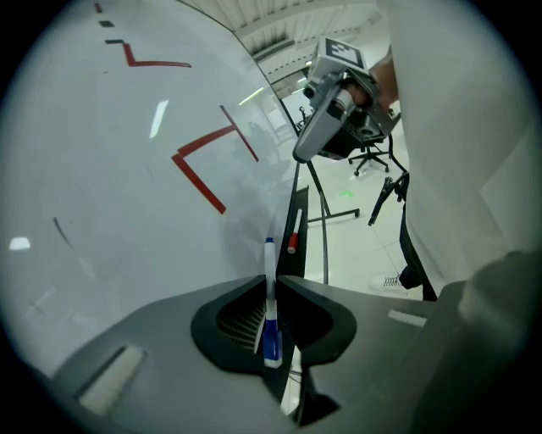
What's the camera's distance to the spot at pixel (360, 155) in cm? 171.1 centimeters
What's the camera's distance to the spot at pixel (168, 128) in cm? 9.5 centimeters
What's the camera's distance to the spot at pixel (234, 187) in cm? 16.8 centimeters
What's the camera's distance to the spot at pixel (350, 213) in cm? 119.0 centimeters
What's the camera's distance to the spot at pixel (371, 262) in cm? 80.7 centimeters
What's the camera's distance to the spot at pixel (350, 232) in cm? 108.5 centimeters
